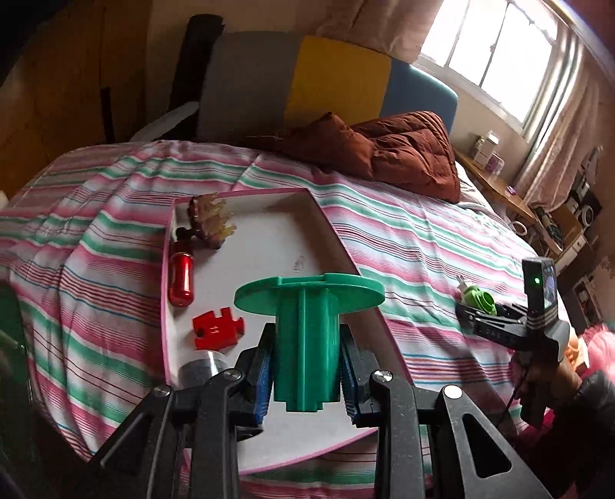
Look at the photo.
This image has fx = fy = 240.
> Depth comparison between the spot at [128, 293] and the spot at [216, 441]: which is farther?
the spot at [128, 293]
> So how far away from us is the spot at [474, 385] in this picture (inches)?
about 8.2 inches
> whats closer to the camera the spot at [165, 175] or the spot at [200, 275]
the spot at [200, 275]
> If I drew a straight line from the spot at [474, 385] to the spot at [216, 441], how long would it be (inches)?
about 11.8 inches
